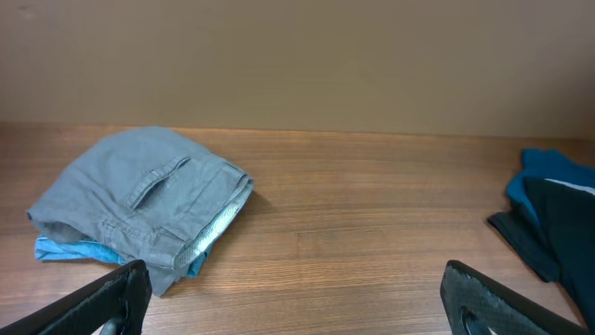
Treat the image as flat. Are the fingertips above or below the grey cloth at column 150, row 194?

In the image, the fingertips are below the grey cloth at column 150, row 194.

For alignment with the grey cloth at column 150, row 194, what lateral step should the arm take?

23 cm left to line up with the grey cloth.

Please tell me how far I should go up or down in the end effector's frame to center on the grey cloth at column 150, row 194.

The up/down move of the end effector in its own frame that lines it up with the grey cloth at column 150, row 194 is 17 cm down.

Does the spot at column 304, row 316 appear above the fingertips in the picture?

No.

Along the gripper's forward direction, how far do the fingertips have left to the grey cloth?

Something like 34 cm.

